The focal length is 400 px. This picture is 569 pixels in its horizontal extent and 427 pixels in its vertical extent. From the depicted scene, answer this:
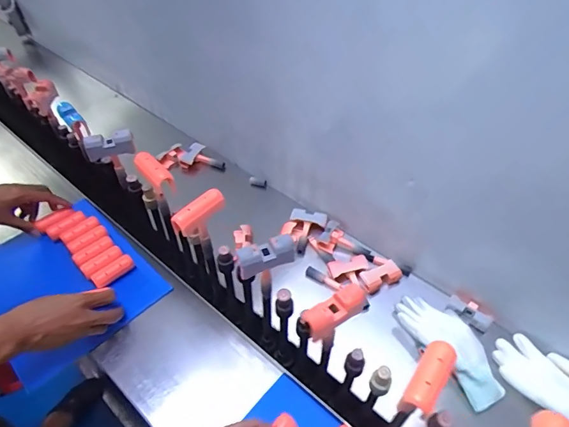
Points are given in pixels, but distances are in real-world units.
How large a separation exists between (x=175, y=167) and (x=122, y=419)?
3.076 ft

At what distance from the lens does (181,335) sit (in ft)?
2.680

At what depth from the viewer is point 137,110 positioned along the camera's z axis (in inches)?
46.50

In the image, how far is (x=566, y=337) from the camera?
2.121 feet

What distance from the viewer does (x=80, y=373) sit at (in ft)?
4.807

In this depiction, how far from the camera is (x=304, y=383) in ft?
2.152

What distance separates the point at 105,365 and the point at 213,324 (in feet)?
0.718

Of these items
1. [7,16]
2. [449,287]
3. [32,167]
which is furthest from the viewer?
[7,16]

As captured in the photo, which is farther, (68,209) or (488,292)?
(68,209)

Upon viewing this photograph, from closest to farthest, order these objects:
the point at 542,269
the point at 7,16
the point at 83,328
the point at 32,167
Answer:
the point at 83,328
the point at 542,269
the point at 32,167
the point at 7,16

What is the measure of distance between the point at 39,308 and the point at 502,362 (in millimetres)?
708

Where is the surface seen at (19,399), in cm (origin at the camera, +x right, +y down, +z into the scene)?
(-91.7, 64.2, 139.8)

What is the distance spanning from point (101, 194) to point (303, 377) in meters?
1.034

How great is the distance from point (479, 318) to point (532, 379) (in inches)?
4.57

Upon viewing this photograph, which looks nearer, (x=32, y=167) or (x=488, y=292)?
(x=488, y=292)

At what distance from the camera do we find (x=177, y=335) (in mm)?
818

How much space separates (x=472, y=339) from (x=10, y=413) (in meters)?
1.519

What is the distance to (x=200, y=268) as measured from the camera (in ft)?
2.472

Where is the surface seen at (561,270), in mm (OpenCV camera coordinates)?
(457, 93, 667)

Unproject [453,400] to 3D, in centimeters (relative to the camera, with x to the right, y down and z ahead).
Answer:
(26.3, 29.1, 63.1)

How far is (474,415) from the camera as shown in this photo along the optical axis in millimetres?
610

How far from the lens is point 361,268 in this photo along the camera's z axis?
767 millimetres

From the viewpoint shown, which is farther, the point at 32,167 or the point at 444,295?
the point at 32,167
